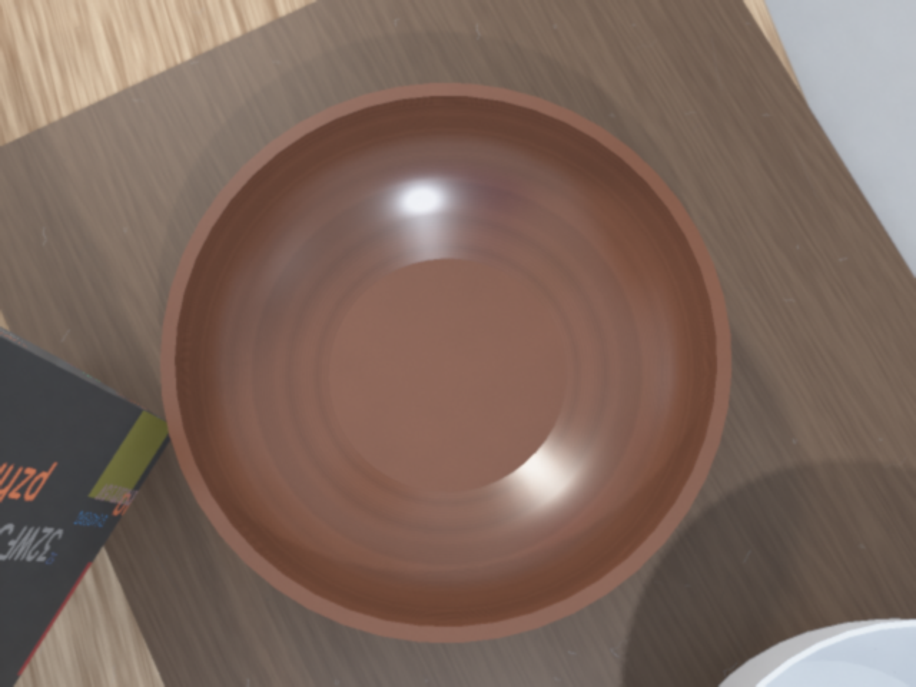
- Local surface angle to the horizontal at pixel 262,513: 50°
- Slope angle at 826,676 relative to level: 0°
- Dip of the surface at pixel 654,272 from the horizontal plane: 49°
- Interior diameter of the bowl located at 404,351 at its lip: 17.4 cm
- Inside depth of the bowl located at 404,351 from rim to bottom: 4.4 cm
